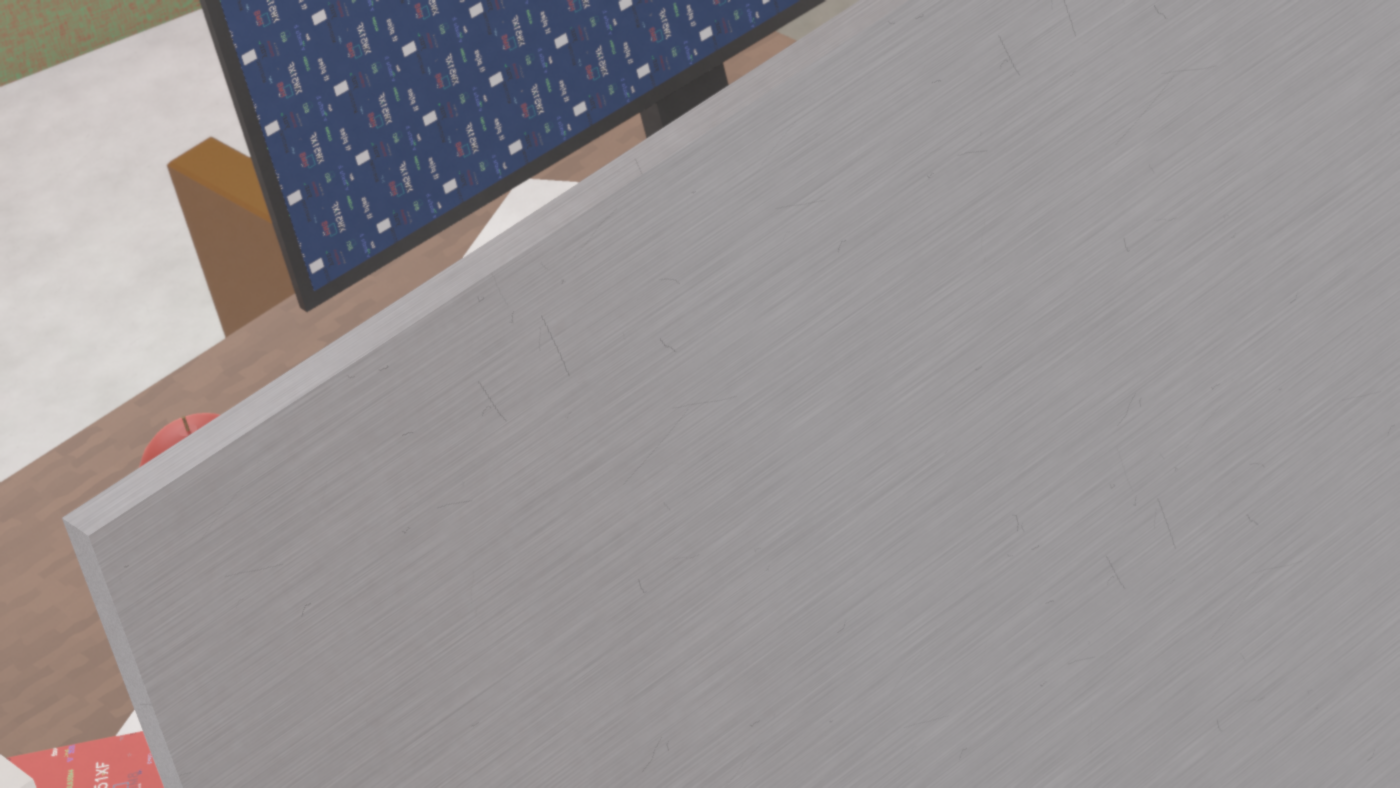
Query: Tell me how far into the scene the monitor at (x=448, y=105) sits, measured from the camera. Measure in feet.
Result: 9.1 feet
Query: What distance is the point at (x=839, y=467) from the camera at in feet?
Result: 6.8 feet
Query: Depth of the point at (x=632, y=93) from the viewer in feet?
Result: 9.3 feet
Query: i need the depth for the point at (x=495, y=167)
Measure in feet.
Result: 9.2 feet
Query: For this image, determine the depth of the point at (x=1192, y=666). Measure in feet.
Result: 7.6 feet
